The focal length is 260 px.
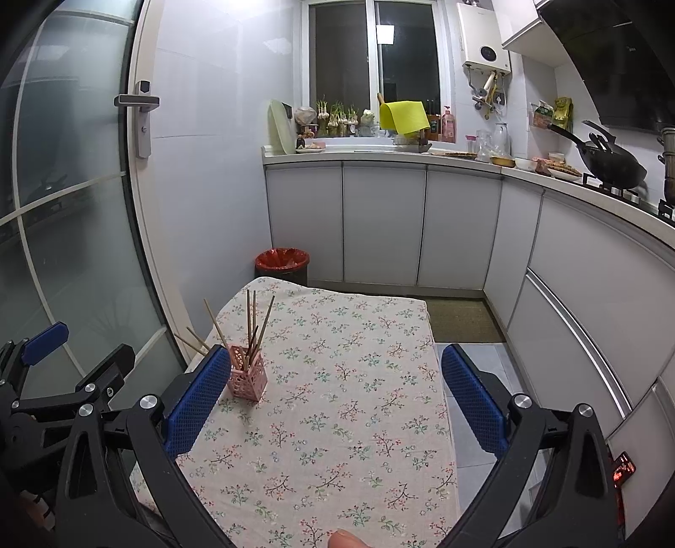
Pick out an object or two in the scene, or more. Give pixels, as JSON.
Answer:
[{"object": "chopsticks", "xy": [253, 325]}]

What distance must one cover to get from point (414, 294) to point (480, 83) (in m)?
1.480

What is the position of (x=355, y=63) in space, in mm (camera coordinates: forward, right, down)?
(1413, 127, -1527)

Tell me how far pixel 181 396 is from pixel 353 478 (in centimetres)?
41.0

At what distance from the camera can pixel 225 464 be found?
0.350 meters

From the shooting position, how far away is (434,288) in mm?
1366

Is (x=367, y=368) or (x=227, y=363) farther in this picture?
(x=367, y=368)

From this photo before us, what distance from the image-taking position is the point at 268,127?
1.186 m

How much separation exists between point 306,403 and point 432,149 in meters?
1.544

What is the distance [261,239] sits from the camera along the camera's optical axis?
1270 mm

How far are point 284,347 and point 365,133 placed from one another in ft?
4.987

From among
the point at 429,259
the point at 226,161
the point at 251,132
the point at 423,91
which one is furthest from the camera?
the point at 423,91

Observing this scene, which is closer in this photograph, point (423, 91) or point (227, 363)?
point (227, 363)

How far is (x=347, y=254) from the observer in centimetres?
135.8

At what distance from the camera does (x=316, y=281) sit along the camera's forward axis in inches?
57.51

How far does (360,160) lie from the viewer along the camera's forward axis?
113.2 cm

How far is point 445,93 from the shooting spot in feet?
4.555

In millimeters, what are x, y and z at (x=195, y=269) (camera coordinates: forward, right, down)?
(788, -481, -21)
